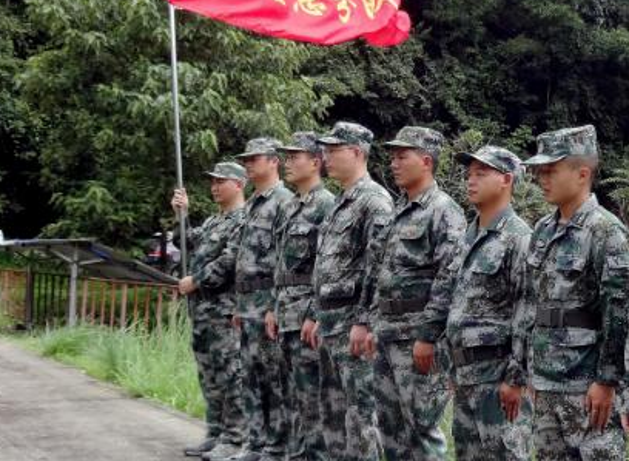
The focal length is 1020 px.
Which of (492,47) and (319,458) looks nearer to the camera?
(319,458)

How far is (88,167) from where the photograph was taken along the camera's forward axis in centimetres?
1475

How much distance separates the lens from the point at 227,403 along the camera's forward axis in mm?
6217

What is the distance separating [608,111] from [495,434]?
28.8 m

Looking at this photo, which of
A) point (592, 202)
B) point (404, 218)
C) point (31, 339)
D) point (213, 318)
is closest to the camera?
point (592, 202)

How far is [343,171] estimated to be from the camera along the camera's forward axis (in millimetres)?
5040

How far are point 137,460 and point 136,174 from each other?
22.4 ft

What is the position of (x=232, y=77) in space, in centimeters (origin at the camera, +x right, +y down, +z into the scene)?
(-101, -188, 1272)

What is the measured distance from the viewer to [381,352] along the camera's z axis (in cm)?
445

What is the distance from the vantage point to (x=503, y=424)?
3780 mm

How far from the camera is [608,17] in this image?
100ft

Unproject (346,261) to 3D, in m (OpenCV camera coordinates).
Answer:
(0.16, 0.15, 4.95)

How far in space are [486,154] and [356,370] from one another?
1.29 metres

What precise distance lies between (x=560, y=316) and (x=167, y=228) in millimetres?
9501

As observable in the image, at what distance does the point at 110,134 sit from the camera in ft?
39.4

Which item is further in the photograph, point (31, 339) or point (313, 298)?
point (31, 339)

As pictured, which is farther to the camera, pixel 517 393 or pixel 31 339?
pixel 31 339

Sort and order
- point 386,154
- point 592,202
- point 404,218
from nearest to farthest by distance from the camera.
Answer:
point 592,202, point 404,218, point 386,154

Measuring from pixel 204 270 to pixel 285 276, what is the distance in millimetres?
969

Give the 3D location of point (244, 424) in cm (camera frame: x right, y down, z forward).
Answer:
(-43, 119, 620)

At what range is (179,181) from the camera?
692cm

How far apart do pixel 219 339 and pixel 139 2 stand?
6663 mm

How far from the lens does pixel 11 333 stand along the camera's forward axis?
13.6m
